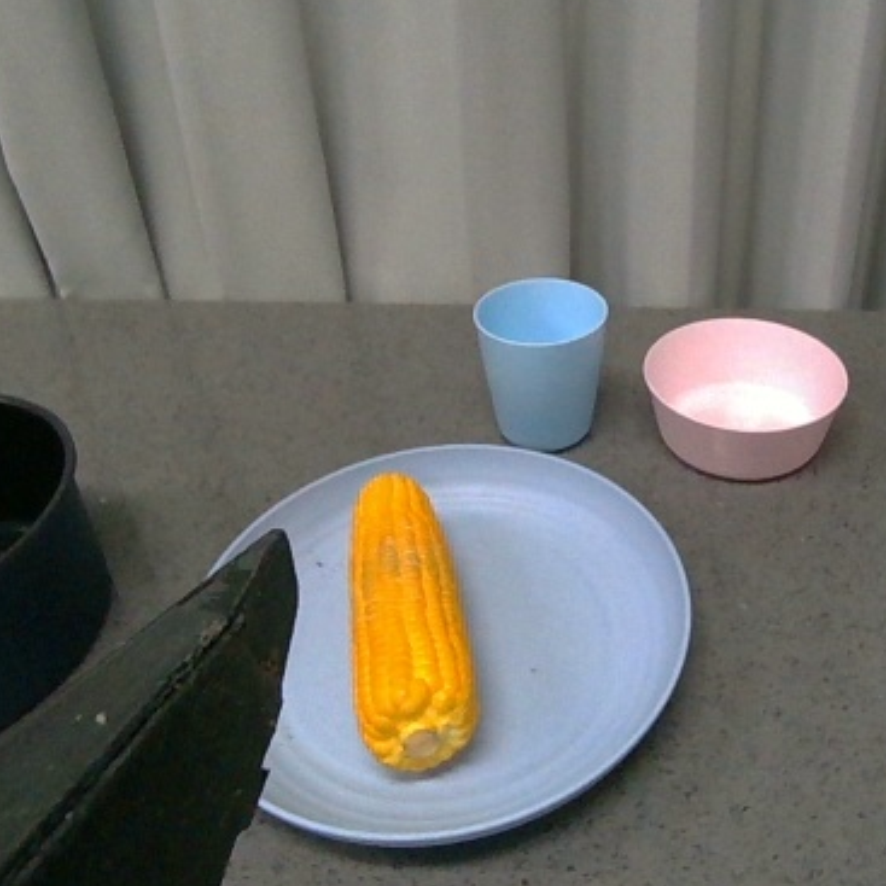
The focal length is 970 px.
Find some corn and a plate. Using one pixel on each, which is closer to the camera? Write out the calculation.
Corn: at (414, 679), depth ~ 36.9 cm
Plate: at (575, 592), depth ~ 46.9 cm
Comparison: 36.9 < 46.9
Answer: corn
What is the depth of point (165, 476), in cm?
56.0
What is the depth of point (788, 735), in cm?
40.3
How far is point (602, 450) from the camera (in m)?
0.578
